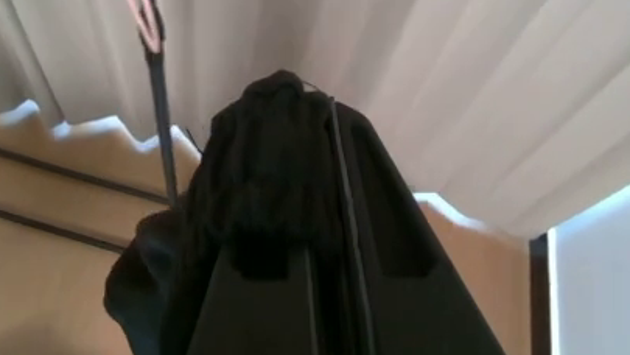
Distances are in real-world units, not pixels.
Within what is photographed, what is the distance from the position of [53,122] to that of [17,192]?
0.22 metres

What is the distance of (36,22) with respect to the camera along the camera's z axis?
3.424ft

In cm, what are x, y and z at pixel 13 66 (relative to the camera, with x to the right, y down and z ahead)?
(-80.9, -29.7, 128.1)

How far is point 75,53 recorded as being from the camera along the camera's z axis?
45.99 inches

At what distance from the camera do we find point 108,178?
1.40m

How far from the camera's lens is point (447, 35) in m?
0.91

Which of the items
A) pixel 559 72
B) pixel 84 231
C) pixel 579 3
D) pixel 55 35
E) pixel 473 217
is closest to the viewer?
pixel 579 3

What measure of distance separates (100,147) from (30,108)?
0.25m

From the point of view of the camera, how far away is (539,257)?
150.5 cm

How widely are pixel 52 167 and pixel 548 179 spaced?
130.0cm

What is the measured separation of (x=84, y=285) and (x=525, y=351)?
45.76 inches

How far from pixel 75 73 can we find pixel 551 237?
135.5 cm

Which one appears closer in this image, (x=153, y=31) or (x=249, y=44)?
(x=153, y=31)

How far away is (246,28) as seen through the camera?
104.8 centimetres

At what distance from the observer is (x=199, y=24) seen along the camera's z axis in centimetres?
97.9

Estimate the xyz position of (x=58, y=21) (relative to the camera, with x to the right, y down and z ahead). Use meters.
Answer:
(-0.570, -0.347, 1.064)

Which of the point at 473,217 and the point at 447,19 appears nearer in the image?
the point at 447,19

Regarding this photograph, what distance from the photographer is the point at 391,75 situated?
102.8 cm

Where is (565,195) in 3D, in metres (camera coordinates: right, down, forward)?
(0.616, 0.041, 1.307)

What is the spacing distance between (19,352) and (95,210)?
1.255 ft

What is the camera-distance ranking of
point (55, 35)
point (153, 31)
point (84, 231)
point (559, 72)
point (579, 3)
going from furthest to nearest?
1. point (84, 231)
2. point (55, 35)
3. point (559, 72)
4. point (579, 3)
5. point (153, 31)

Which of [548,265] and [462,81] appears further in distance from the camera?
[548,265]

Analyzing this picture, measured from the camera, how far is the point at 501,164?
1.25 m
